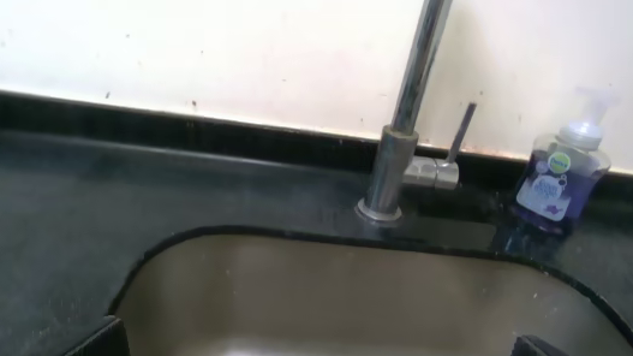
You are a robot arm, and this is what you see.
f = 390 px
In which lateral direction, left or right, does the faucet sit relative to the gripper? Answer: Right, as far as I can tell.
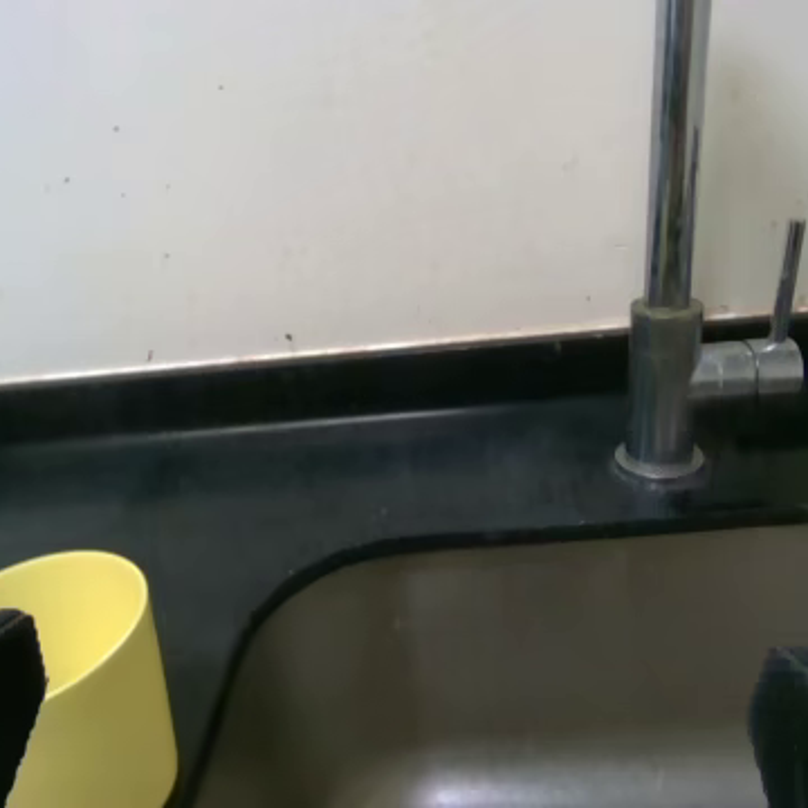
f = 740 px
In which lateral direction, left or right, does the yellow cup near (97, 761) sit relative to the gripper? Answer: Left, as far as I can tell.
